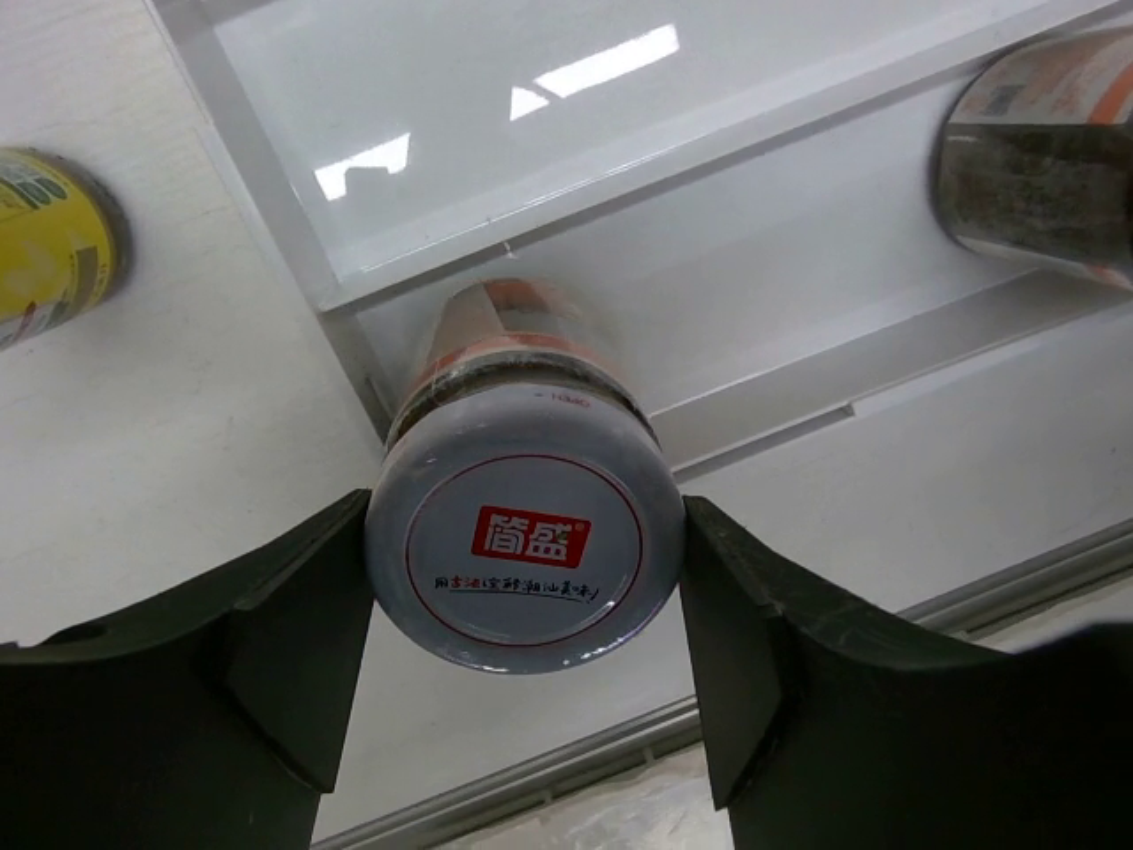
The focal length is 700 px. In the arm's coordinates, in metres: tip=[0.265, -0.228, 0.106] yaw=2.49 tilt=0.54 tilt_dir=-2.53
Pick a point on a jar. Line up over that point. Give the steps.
Jar: at (1036, 142)
Where the gripper would land: (528, 510)
Error right in the image ≈ 0.134 m
Error up in the image ≈ 0.075 m
Image right, in the arm's axes = (cos(yaw), sin(yaw)) = (cos(2.49), sin(2.49)) = (-0.795, 0.606)
Image up, in the arm's axes = (-sin(yaw), cos(yaw)) = (-0.606, -0.795)
Move = error right · image right + error up · image up = 0.134 · (-0.795, 0.606) + 0.075 · (-0.606, -0.795) = (-0.152, 0.022) m
Goal = tip + move = (0.265, -0.228) + (-0.152, 0.022) = (0.113, -0.206) m
Distance to move = √((-0.152)² + 0.022²) = 0.154 m
Lined up before moving (within 0.02 m)? 0.154 ≥ 0.02, so no
